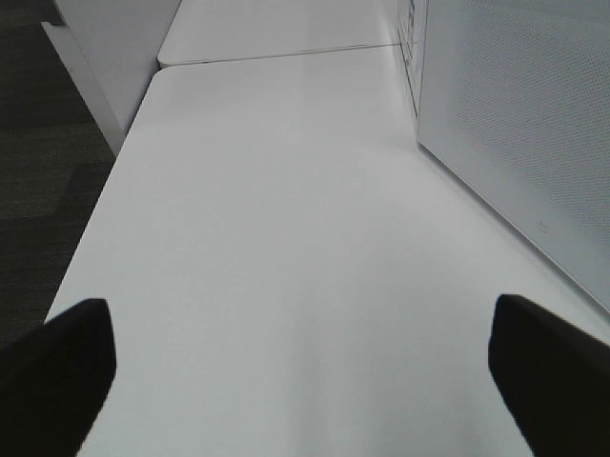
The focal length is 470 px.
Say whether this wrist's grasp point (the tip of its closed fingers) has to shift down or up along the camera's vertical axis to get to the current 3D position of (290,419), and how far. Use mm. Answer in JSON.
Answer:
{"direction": "down", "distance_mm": 121}

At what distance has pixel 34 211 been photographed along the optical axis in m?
1.516

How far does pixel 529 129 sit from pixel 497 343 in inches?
11.36

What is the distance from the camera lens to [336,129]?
570 mm

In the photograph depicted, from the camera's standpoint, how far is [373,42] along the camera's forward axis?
0.698 meters

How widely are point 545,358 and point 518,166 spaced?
32.6 cm

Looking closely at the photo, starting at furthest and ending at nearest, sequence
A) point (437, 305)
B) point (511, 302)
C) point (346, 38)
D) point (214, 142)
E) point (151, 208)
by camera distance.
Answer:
point (346, 38) > point (214, 142) > point (151, 208) > point (437, 305) > point (511, 302)

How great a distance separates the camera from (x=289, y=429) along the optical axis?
0.338 meters

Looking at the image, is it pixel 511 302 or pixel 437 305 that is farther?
pixel 437 305

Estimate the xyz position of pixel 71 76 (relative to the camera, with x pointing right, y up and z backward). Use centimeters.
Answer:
(-27.2, 15.5, -55.9)

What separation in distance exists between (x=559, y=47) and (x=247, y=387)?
0.325 m

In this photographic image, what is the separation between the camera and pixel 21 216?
59.44 inches

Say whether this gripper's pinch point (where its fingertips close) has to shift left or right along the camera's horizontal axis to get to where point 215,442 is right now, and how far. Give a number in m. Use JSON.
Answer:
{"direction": "left", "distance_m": 0.062}

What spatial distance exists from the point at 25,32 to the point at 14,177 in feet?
4.051

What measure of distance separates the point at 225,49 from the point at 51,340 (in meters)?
0.701

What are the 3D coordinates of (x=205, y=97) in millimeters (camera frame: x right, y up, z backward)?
(-135, 153, -651)

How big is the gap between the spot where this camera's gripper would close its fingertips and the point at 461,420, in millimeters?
263

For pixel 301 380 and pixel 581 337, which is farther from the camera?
pixel 301 380

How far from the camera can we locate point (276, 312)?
405 millimetres

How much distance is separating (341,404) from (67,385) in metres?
0.280

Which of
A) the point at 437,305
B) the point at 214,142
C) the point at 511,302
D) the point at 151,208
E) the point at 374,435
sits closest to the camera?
the point at 511,302

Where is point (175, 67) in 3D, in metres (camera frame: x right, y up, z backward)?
(-0.193, 0.214, -0.716)

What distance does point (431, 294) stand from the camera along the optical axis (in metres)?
0.400

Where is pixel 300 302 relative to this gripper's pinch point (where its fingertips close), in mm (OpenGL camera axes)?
(-2, -50, -289)

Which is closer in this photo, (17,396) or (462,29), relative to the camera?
(17,396)

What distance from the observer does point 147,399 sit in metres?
0.365

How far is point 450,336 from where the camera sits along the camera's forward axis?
0.373 m
